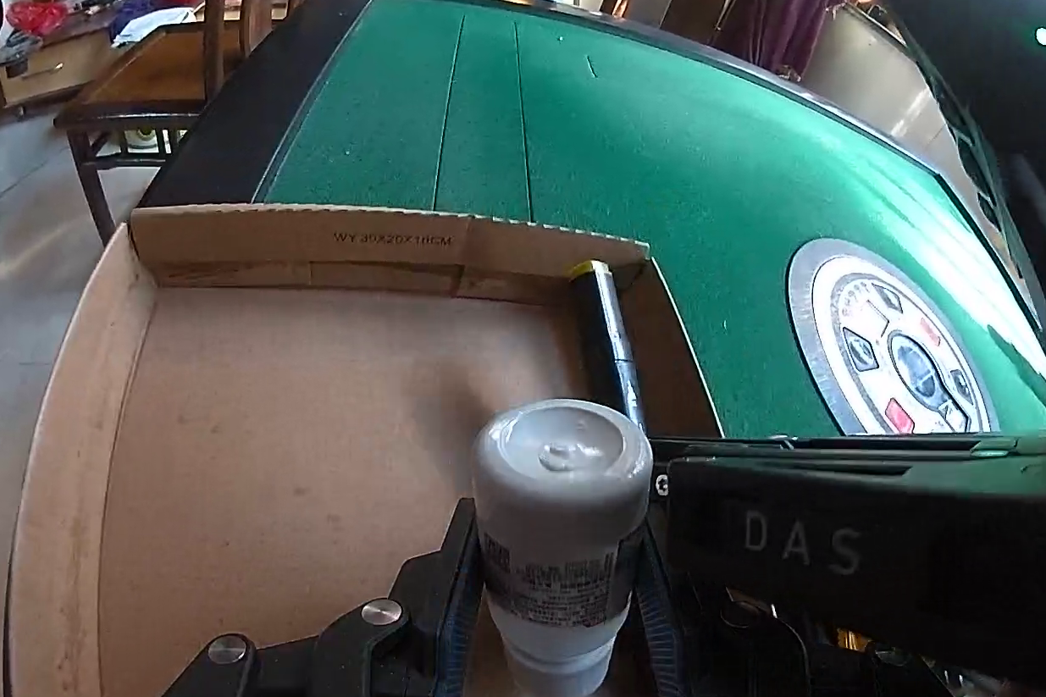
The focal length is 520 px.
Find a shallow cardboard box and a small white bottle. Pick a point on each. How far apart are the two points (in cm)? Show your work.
Shallow cardboard box: at (292, 247), depth ≈ 16.2 cm
Small white bottle: at (559, 510), depth ≈ 8.8 cm
Offset across the image ≈ 11.8 cm
Depth offset = 16.2 − 8.8 = 7.4 cm
Distance = √(offset across the image² + depth offset²) = √(11.8² + 7.4²) = 13.9 cm
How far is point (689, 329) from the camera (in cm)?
24.6
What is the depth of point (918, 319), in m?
0.335
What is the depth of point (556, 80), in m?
0.347
